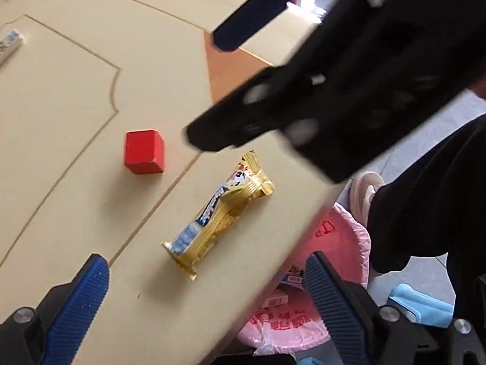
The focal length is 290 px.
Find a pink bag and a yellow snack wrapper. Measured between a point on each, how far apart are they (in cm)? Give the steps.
Pink bag: pixel (293, 327), depth ≈ 45.5 cm
Yellow snack wrapper: pixel (249, 183), depth ≈ 22.9 cm
Gap across the image ≈ 28.5 cm
Depth gap = 45.5 - 22.9 = 22.6 cm
Straight-line distance = √(gap across the image² + depth gap²) = √(28.5² + 22.6²) = 36.4 cm
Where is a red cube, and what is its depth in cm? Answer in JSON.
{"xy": [143, 146], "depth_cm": 23.9}
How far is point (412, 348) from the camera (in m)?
0.05
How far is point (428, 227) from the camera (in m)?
0.40
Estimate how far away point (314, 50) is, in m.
0.07
